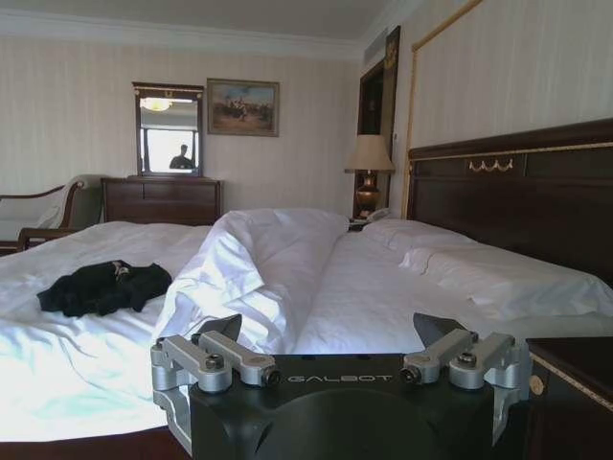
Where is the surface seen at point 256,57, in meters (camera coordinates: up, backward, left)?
(1.961, -4.153, 0.569)

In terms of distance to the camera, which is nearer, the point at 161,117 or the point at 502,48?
the point at 502,48

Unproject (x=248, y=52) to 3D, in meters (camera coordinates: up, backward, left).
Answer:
(2.004, -4.132, 0.650)

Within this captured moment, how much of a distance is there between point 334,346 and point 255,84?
3.839m

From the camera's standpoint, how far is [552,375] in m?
0.847

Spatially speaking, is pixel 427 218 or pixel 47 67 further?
pixel 47 67

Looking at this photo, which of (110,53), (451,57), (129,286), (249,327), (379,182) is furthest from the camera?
(110,53)

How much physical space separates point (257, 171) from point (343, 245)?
2457 mm

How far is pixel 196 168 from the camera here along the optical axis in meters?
4.213

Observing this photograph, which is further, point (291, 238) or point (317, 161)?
point (317, 161)

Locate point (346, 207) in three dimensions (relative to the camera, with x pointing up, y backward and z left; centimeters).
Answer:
(32.7, -456.2, -46.4)

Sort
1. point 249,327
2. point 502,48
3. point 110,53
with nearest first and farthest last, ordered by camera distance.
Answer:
point 249,327, point 502,48, point 110,53

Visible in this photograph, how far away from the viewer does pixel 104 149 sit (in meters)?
4.076

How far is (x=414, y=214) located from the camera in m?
2.759

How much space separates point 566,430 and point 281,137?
393.5 centimetres

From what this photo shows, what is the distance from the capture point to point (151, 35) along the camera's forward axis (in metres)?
3.965

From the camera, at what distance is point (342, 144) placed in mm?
4442

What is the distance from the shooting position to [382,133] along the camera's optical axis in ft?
11.562

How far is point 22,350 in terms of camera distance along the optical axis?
0.807 m

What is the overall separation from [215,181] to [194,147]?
0.626 meters

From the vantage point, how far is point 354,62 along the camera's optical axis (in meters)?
4.316

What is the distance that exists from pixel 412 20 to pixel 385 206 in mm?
1523

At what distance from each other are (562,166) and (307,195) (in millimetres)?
3198
